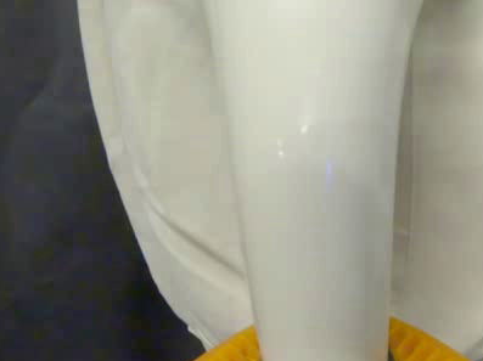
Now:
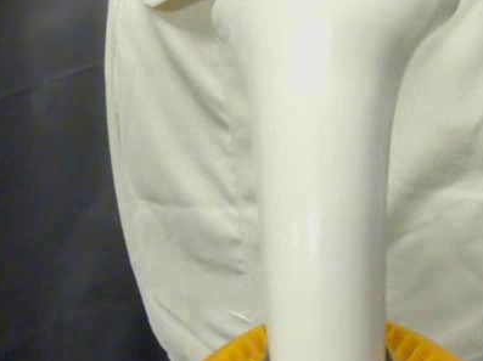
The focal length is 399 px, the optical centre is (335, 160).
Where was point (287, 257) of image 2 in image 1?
moved
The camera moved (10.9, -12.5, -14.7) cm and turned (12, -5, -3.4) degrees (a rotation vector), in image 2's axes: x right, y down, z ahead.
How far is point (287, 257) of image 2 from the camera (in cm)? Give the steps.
In image 1: it moved, so can't triangulate
Estimated depth ≈ 9.1 cm
